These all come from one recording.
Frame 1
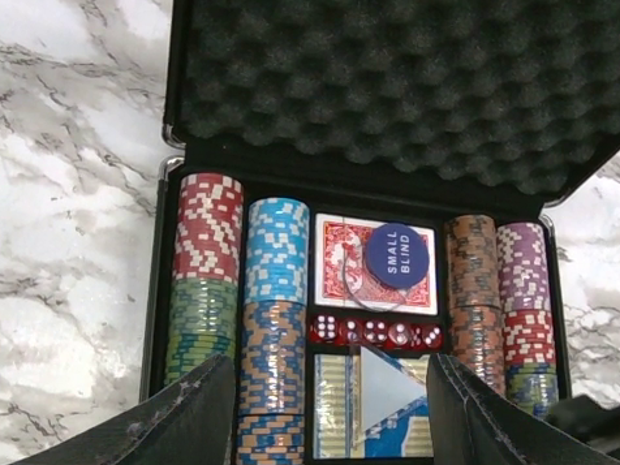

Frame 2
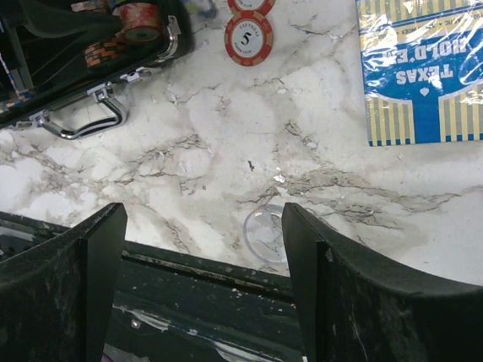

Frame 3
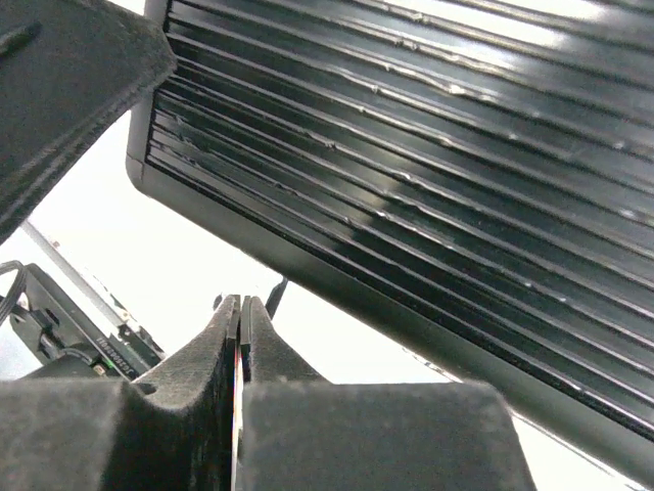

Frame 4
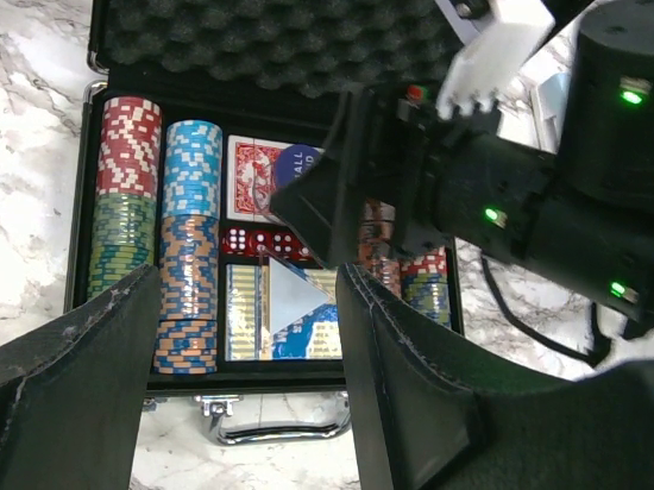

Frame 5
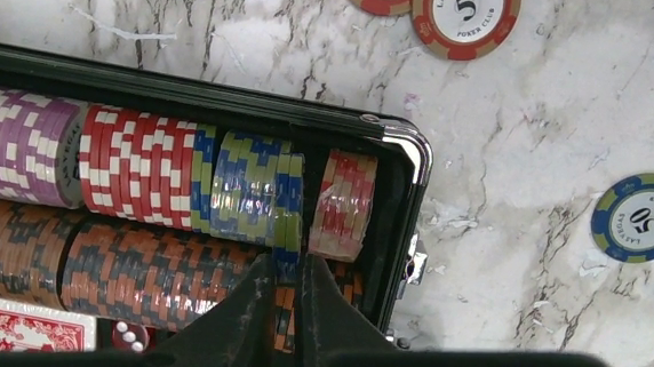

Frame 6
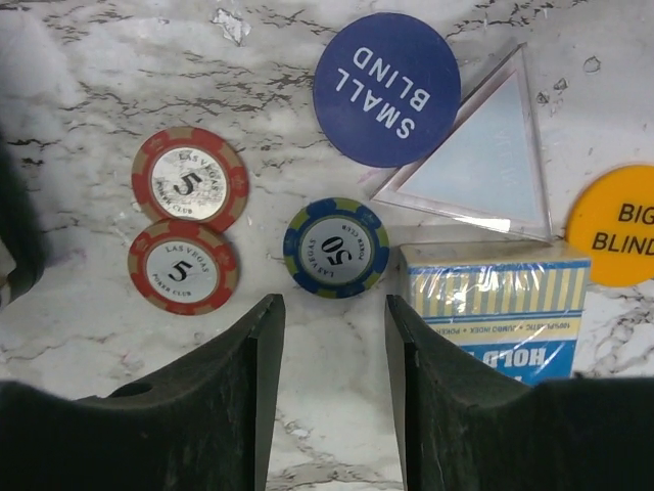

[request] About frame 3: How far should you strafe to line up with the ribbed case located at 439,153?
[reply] 0.042 m to the right
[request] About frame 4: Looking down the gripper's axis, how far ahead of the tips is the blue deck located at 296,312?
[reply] 0.095 m
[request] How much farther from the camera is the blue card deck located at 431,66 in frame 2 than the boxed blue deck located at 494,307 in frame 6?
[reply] 0.042 m
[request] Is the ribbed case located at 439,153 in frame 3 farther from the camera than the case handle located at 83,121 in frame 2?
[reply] No
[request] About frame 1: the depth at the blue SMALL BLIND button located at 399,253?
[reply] 0.395 m
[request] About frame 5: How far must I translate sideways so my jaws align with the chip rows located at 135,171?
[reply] 0.052 m to the left
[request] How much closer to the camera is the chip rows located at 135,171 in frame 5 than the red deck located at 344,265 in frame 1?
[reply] 0.225 m
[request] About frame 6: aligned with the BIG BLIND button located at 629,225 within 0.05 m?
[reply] No
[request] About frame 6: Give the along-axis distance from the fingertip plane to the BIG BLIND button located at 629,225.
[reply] 0.033 m
